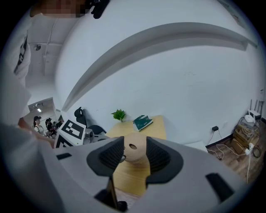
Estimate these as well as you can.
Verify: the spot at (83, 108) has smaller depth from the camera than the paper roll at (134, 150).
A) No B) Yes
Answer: A
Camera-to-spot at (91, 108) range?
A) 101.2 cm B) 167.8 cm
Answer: A
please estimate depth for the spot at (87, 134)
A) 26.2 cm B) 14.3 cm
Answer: B
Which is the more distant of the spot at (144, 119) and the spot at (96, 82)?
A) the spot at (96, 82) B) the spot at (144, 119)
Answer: A
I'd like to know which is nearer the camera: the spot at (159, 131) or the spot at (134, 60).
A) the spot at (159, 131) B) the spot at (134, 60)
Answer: A
